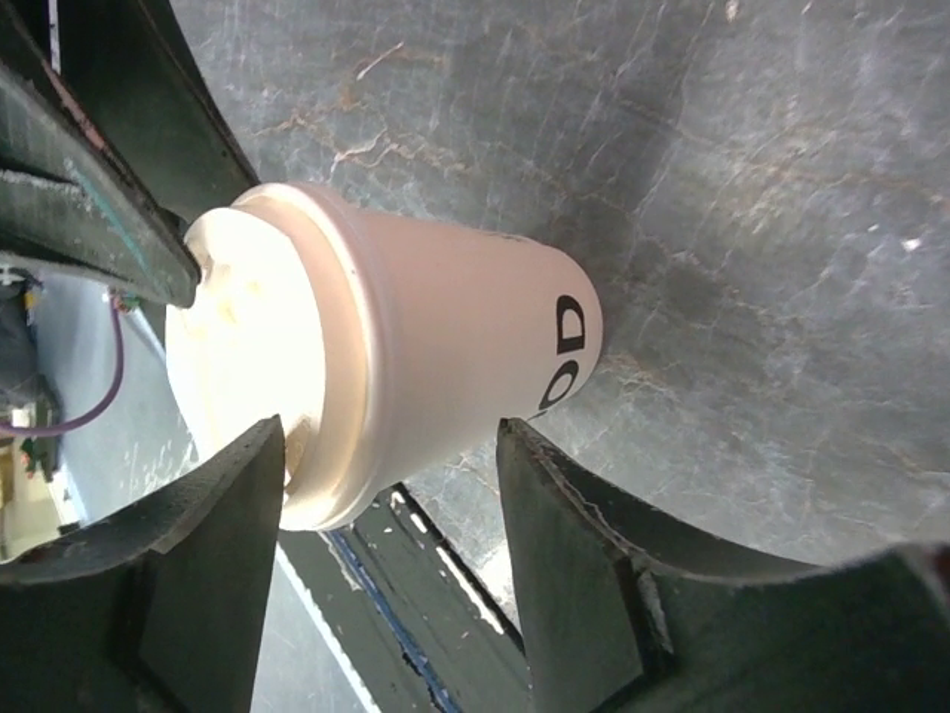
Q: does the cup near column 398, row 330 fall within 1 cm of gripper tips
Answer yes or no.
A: No
